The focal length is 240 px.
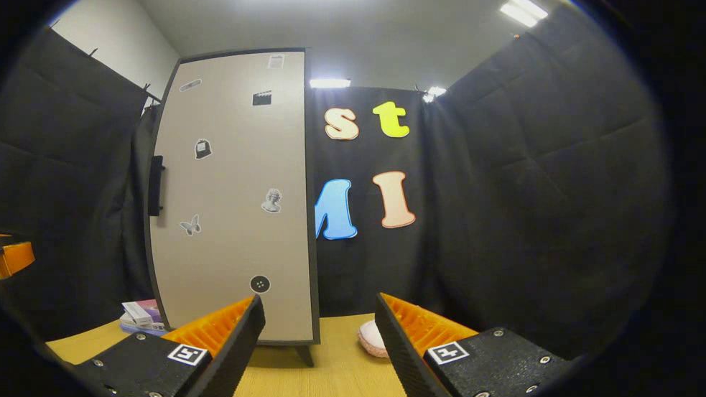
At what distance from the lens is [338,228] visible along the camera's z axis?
3.483ft

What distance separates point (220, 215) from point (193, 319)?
298 mm

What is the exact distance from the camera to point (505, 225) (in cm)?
65.6

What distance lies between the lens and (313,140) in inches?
18.39

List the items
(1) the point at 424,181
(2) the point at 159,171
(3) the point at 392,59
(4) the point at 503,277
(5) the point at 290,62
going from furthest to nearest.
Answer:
1. (3) the point at 392,59
2. (1) the point at 424,181
3. (4) the point at 503,277
4. (5) the point at 290,62
5. (2) the point at 159,171

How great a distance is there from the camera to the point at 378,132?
1.231 m

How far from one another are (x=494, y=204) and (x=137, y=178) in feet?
5.388

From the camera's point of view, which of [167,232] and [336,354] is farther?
[336,354]

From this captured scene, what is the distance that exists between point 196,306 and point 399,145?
1.196 m

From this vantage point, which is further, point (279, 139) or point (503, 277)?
point (503, 277)

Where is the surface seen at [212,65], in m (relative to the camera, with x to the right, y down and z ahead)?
(-0.354, -0.403, 0.417)

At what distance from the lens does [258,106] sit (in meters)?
0.441

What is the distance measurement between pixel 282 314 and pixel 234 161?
1.278 ft

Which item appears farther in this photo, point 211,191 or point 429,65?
point 429,65

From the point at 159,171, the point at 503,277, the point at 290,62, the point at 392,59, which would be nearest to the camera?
the point at 159,171

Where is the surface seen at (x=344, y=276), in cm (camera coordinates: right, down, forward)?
(-3.1, 41.5, 101.1)

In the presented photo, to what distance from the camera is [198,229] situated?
0.389 metres

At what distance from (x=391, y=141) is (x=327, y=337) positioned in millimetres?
1101

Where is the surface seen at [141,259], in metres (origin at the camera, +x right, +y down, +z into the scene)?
(-0.994, 0.350, 0.697)

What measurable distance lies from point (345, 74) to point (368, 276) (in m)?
2.528

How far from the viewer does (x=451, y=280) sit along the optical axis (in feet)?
2.729

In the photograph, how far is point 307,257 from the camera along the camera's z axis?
444 mm

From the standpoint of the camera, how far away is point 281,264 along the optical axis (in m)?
0.429
